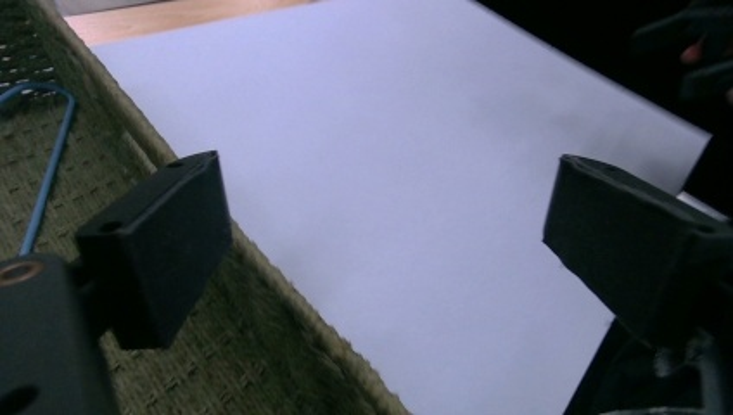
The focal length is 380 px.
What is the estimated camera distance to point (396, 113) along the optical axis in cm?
40.3

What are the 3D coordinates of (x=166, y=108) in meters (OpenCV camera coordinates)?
(-0.178, -0.089, 0.332)

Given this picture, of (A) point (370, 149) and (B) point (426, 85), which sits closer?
(A) point (370, 149)

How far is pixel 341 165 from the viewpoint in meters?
0.34

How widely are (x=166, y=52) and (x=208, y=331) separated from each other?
0.30 m

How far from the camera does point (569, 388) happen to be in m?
0.25

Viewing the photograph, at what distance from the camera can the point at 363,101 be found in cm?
40.5

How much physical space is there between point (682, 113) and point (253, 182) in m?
0.60

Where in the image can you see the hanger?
[50,165]

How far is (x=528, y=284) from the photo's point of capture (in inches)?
11.79

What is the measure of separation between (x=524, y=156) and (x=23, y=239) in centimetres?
43.1

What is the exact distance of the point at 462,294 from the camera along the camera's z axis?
279 mm

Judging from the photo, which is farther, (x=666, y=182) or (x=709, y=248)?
(x=666, y=182)

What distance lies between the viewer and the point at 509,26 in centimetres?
63.1

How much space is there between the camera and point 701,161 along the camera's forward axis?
19.65 inches

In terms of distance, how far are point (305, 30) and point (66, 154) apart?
11.92 inches

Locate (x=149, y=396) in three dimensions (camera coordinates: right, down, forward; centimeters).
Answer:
(-11.3, 9.9, 19.4)

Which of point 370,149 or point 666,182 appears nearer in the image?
point 370,149
